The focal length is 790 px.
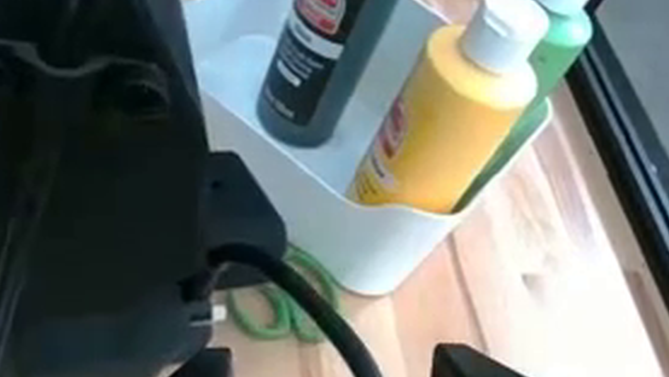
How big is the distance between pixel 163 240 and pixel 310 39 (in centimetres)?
27.3

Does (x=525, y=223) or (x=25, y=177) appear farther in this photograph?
(x=525, y=223)

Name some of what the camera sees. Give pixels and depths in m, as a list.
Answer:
- white bin (387,240): 0.377 m

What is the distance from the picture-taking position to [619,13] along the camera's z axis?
8.656ft

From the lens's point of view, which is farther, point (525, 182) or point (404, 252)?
point (525, 182)

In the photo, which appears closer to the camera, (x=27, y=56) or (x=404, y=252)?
(x=27, y=56)

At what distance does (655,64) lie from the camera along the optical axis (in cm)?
251.0

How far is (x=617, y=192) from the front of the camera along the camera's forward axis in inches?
21.57

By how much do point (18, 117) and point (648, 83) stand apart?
2.502 m

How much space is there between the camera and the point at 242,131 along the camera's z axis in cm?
38.7

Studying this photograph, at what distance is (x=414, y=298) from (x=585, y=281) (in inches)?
4.74

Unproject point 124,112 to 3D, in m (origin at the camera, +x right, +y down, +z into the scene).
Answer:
(-0.037, -0.013, 0.136)

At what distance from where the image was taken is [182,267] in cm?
15.9

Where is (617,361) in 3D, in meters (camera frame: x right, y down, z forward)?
(0.158, 0.098, 0.449)

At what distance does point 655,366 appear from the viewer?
45.6 cm

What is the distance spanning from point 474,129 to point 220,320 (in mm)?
149

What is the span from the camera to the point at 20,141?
0.134m

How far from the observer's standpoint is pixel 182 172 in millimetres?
146
